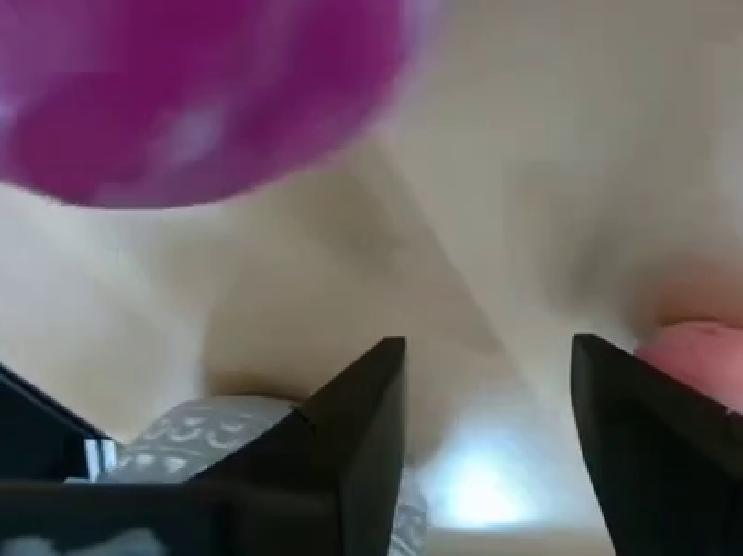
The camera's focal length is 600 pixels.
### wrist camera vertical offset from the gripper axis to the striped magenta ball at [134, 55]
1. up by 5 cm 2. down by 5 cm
1.

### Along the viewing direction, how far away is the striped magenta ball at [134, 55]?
4 cm

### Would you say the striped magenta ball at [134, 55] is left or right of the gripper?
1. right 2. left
2.

